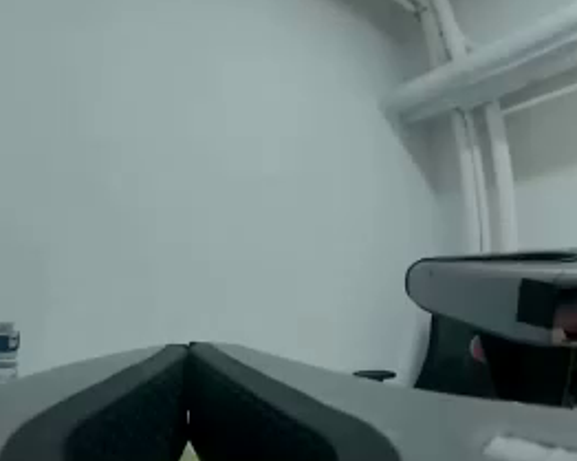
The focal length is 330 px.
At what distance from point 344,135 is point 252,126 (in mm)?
584

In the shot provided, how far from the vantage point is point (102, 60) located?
94.3 centimetres

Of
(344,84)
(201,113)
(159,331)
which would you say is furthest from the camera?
(344,84)

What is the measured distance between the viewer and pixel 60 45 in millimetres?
842

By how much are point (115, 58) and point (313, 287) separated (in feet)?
4.017

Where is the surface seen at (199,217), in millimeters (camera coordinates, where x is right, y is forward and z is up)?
(-312, 1156, 43)

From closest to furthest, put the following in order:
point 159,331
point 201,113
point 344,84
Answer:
point 159,331, point 201,113, point 344,84

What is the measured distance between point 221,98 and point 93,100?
51.9cm

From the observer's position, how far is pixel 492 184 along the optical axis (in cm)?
183.9

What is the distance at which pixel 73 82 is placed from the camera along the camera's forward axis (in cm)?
87.5

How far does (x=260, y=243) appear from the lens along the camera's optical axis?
1322 millimetres

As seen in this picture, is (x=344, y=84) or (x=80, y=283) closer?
(x=80, y=283)

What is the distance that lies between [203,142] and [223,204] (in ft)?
0.809

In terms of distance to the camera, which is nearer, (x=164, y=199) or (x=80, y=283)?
(x=80, y=283)

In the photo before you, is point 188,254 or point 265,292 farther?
point 265,292

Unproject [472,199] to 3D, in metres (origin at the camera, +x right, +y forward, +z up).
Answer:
(1.045, 1.879, 0.147)

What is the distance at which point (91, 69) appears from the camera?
917 millimetres

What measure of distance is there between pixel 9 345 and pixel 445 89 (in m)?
2.104

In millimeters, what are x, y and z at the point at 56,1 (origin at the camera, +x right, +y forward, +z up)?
(-804, 825, 829)

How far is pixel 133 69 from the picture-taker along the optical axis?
3.340ft

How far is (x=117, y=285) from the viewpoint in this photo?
95.3cm

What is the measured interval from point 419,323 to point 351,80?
1.441 m

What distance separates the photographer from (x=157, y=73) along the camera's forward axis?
3.547ft
